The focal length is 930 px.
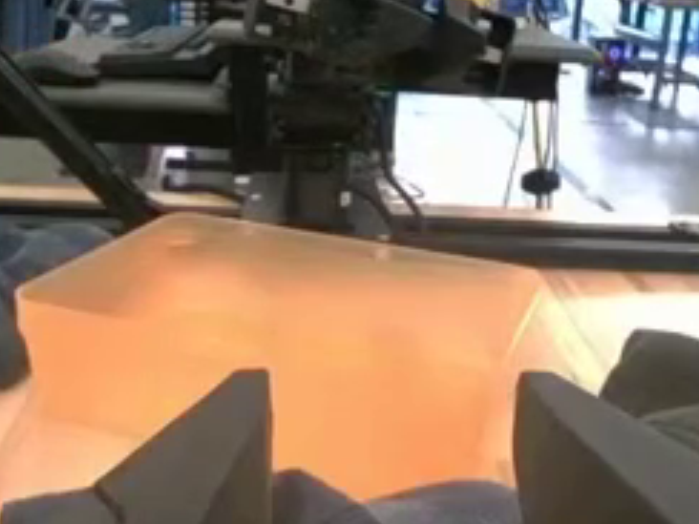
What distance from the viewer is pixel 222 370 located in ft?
1.502

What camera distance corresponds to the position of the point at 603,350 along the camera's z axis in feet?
2.093

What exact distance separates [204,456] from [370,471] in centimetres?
38.0

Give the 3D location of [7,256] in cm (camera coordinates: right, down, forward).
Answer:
(-22.5, -0.4, 60.5)

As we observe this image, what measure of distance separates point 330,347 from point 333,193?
7.90 inches

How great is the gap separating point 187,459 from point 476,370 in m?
0.505

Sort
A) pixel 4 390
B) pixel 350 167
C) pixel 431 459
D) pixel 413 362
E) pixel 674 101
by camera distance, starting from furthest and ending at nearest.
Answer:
pixel 674 101 → pixel 350 167 → pixel 413 362 → pixel 4 390 → pixel 431 459

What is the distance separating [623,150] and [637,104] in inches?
24.73

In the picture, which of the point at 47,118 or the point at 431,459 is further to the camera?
the point at 47,118

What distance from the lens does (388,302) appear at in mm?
664

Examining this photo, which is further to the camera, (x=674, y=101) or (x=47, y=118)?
(x=674, y=101)

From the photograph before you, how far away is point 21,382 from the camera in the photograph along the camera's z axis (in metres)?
0.542

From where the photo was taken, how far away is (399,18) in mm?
534

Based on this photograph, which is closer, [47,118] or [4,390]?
[4,390]

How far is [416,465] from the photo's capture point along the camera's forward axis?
1.460 feet

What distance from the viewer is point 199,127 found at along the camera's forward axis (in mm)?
1171

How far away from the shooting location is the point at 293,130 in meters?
0.755

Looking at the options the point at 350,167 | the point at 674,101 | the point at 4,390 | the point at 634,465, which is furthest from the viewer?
the point at 674,101

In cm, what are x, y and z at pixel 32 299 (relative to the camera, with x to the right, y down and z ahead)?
(-17.1, 2.0, 49.7)

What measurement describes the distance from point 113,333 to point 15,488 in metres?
0.088

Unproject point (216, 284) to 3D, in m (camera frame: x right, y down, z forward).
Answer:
(-0.097, 0.016, 0.672)

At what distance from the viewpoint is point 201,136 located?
117.5cm
